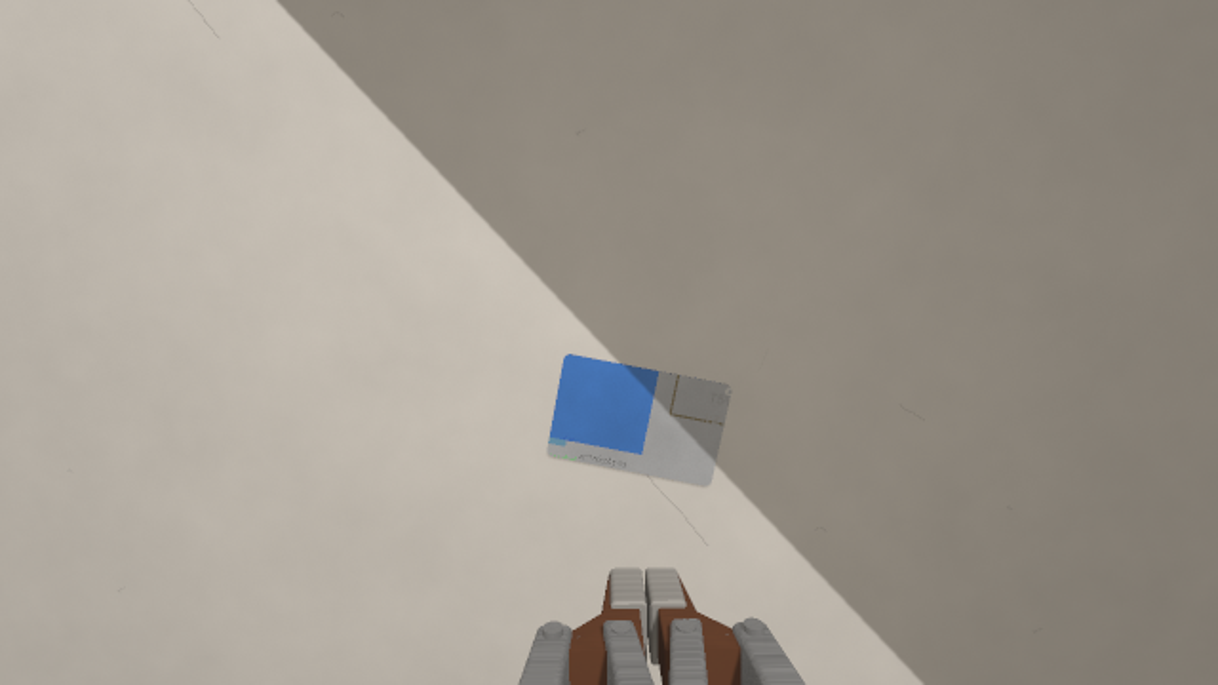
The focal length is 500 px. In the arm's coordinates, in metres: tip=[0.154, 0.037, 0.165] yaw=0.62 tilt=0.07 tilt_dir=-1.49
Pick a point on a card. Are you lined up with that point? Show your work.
Card: at (638, 419)
Spot straight below the gripper: (633, 455)
Error right in the picture ≈ 0.003 m
Error up in the picture ≈ 0.019 m
Picture right, in the arm's axes = (cos(yaw), sin(yaw)) = (cos(0.62), sin(0.62)) = (0.814, 0.581)
Picture up, in the arm's axes = (-sin(yaw), cos(yaw)) = (-0.581, 0.814)
Move = error right × picture right + error up × picture up = 0.003 × (0.814, 0.581) + 0.019 × (-0.581, 0.814) = (-0.009, 0.017) m
Target = tip + move = (0.154, 0.037) + (-0.009, 0.017) = (0.145, 0.054) m
Length of the move = √((-0.009)² + 0.017²) = 0.019 m
Lined up (within 0.02 m)? 0.019 < 0.02, so yes
